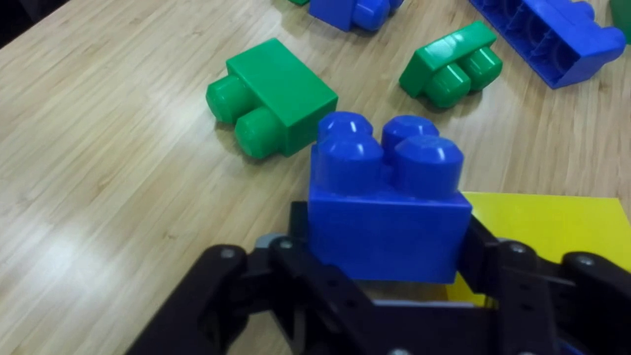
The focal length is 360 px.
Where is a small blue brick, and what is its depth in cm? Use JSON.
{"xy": [391, 208], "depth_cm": 13.7}
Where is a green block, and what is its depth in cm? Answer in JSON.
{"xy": [272, 99], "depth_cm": 19.5}
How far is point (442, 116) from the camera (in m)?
0.239
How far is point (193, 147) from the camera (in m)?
0.213
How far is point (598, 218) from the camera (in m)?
0.177
